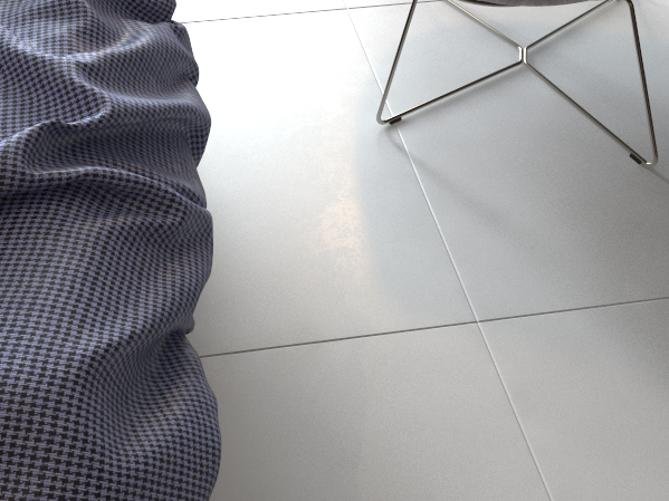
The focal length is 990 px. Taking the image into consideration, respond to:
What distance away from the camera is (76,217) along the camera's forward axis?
118 cm

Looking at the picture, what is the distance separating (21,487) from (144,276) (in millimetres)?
314

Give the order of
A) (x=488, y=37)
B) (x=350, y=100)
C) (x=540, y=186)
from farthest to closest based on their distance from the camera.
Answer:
1. (x=488, y=37)
2. (x=350, y=100)
3. (x=540, y=186)

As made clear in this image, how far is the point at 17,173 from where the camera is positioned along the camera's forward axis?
114cm

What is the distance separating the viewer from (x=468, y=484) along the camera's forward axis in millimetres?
1551

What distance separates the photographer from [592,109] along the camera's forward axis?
7.37 feet

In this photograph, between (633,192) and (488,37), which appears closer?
(633,192)

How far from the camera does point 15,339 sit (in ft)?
3.40

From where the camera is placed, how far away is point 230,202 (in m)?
1.98

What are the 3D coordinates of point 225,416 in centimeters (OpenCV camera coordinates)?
(-18, 27, 162)

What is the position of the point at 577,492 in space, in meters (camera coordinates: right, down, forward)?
(0.37, 0.37, 1.55)

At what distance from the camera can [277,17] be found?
248cm

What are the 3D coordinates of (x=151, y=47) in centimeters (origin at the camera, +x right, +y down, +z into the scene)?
(-28, -31, 147)

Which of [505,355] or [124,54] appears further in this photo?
[505,355]

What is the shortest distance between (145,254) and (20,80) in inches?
12.7

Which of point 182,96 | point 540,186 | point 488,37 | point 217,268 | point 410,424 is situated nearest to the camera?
point 182,96

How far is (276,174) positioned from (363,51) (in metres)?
0.51

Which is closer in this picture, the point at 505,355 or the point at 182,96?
the point at 182,96

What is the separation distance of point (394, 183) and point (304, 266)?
304 mm

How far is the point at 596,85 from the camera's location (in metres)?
2.32

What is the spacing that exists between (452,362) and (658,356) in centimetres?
35

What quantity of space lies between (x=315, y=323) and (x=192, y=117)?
0.47 m

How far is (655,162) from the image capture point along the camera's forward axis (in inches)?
81.7
